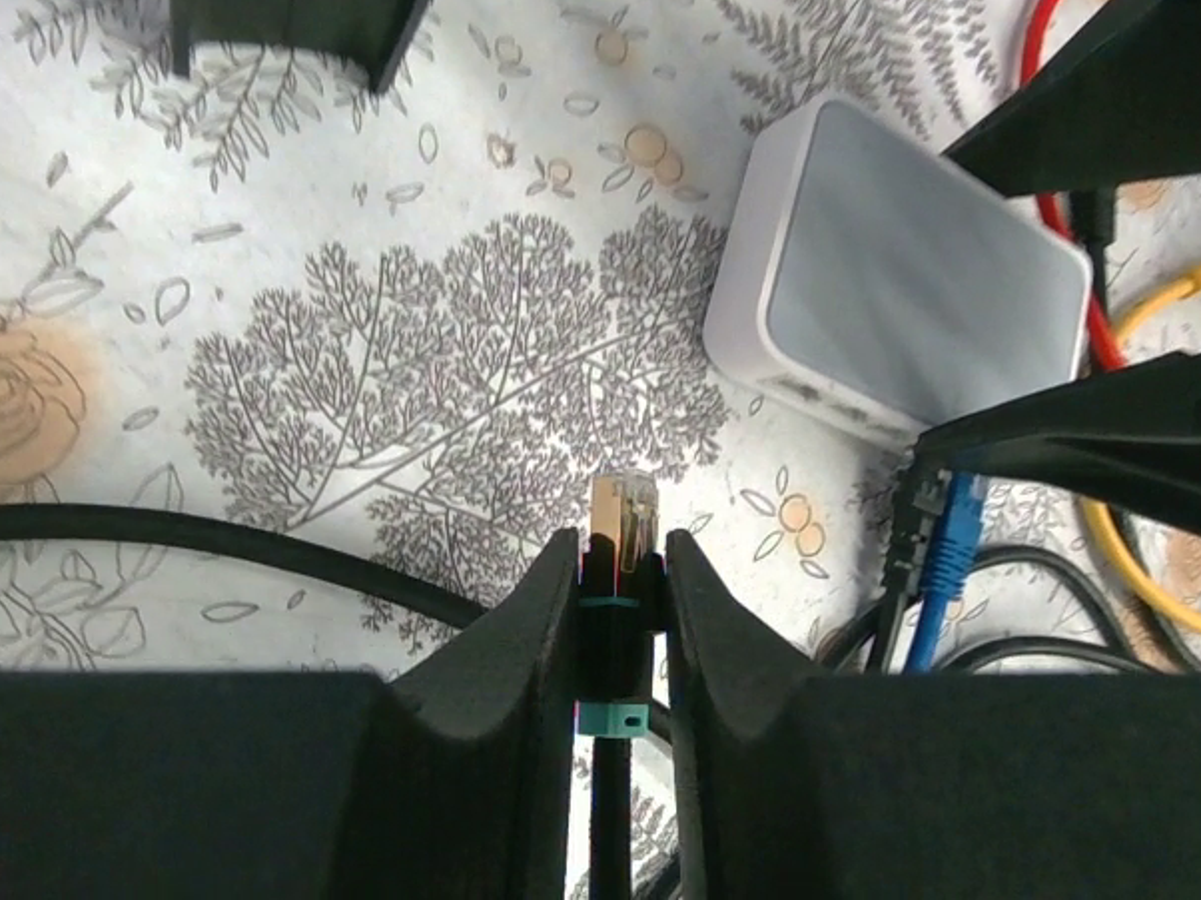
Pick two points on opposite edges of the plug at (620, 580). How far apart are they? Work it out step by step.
Actual size: about 4.3 cm
Endpoints: (612, 736), (627, 473)
Size in pixels = sqrt((627 - 612)^2 + (736 - 473)^2) = 263 px
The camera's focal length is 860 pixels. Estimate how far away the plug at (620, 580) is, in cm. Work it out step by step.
Distance from the camera = focal length * actual size / size in pixels = 860 * 4.3 / 263 = 14.1 cm
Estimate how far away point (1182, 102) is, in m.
0.191
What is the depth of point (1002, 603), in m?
0.243
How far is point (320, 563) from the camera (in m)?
0.158
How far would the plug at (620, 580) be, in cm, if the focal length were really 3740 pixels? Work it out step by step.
Distance from the camera = focal length * actual size / size in pixels = 3740 * 4.3 / 263 = 61.1 cm
